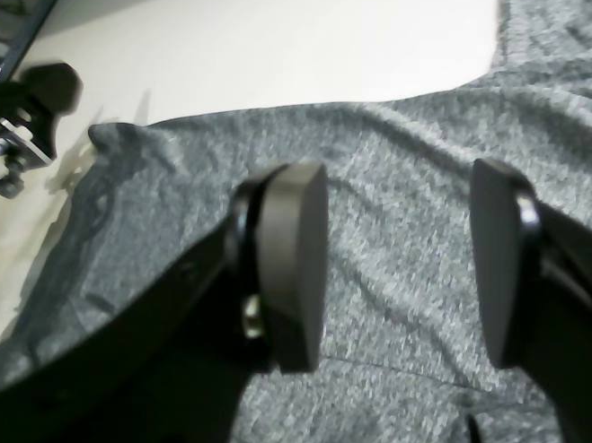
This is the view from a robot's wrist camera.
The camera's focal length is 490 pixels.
- nearer to lens (the surface at [440, 224] / the surface at [241, 316]): The surface at [241, 316].
- the surface at [338, 149] or the surface at [119, 156] in front: The surface at [338, 149].
- distance camera to the surface at [319, 398]: 25.2 cm.
- depth reading for the surface at [208, 283]: 8.2 cm.
- the surface at [446, 179] distance to camera: 25.2 cm.
- 3D dist the surface at [208, 283] to the surface at [338, 149]: 24.2 cm.
